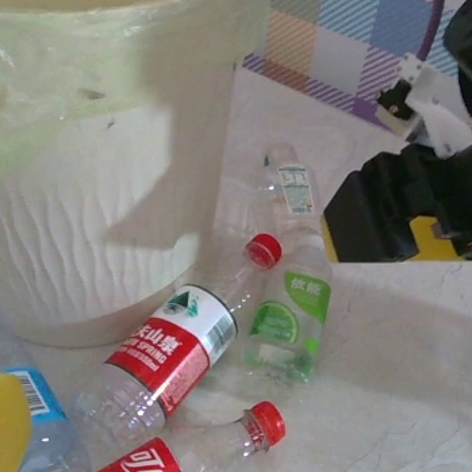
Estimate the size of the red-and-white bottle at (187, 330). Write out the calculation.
True span: about 23.2 cm
Edge pixels: (88, 447), (269, 235)
Apparent span = sqrt((269 - 88)^2 + (447 - 235)^2) = 279 px
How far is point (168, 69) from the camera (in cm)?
29.7
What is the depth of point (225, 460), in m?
0.357
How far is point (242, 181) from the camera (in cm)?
63.2
